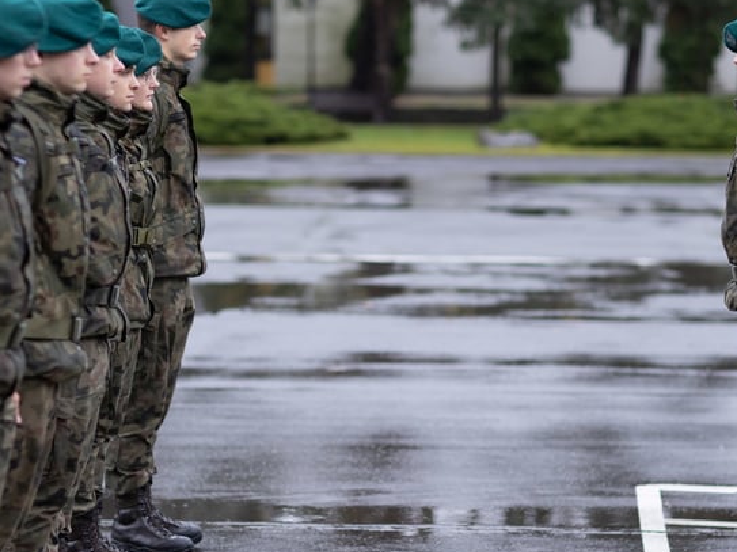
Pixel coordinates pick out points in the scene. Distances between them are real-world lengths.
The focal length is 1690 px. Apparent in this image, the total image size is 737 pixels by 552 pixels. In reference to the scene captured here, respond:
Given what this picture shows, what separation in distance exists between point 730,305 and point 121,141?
93.1 inches

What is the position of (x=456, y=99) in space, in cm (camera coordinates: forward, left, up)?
(5153, -269, 538)

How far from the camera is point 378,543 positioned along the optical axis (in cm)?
689

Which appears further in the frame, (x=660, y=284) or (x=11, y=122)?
(x=660, y=284)

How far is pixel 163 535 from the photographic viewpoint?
6.75 meters

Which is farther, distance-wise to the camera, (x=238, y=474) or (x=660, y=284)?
(x=660, y=284)

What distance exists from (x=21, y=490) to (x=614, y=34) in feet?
126

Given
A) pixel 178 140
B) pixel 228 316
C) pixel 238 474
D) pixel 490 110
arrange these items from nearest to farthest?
pixel 178 140, pixel 238 474, pixel 228 316, pixel 490 110

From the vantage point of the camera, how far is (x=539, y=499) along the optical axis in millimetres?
7649

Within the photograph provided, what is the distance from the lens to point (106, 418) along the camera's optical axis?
623 cm

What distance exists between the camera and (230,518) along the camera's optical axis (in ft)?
24.0

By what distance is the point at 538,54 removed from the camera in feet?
167

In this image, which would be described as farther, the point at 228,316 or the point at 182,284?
the point at 228,316

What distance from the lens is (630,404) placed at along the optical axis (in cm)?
981

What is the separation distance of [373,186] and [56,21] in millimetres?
19212

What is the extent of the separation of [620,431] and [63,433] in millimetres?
4459

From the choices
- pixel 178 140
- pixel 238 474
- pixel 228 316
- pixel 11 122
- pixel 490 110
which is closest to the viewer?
pixel 11 122

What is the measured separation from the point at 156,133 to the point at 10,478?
2.08 m

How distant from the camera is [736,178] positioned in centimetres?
625

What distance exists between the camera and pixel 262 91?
45397mm

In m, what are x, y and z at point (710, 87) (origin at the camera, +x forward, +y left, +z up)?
(51.57, -10.48, 5.78)

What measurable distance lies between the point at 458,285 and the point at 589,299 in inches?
50.9

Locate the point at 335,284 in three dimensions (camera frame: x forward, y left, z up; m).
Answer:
(14.54, 0.28, -0.07)
